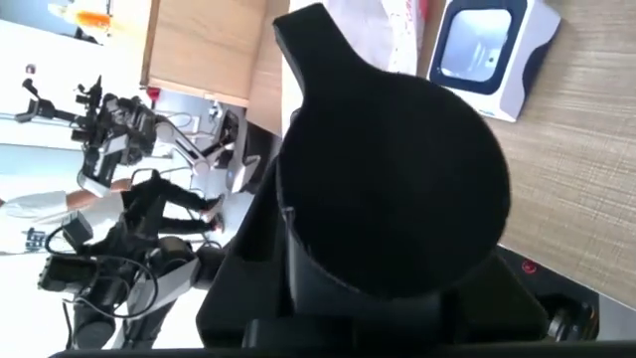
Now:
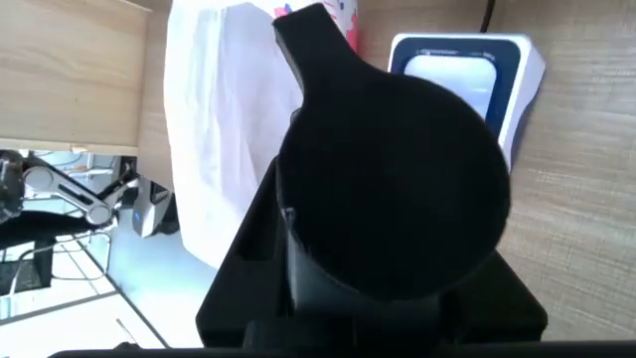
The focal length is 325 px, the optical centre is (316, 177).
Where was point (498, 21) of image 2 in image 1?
out of view
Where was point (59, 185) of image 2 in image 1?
[176, 140]
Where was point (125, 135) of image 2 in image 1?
[241, 90]
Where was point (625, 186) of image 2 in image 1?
[608, 105]
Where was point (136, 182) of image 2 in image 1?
[232, 145]
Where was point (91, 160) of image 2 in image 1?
[197, 126]
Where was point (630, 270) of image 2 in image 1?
[602, 166]
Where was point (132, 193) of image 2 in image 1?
[228, 155]
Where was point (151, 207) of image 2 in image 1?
[242, 167]
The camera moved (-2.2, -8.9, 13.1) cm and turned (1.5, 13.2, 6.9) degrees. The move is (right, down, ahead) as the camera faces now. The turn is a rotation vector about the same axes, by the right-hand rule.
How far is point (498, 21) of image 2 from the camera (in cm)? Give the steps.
In image 1: out of view, so can't triangulate
Depth by eye ≈ 25.8 cm
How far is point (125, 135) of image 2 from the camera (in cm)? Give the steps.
In image 1: (241, 90)
Lens distortion: small
With the camera's turn undone = (241, 90) rotated by (-1.5, -13.2, -6.9) degrees = (146, 107)
Shift in y = 107 − 135 = -28 px
Pixels from centre = 107 − 177 = -70 px
Depth = (focal length × move down − pixels from centre × move ahead) / shift = (325 × (-8.9) − (-70) × 13.1) / (-28) = (-2892.5 − (-917)) / (-28) = -1975.5 / (-28) = 70.6 cm
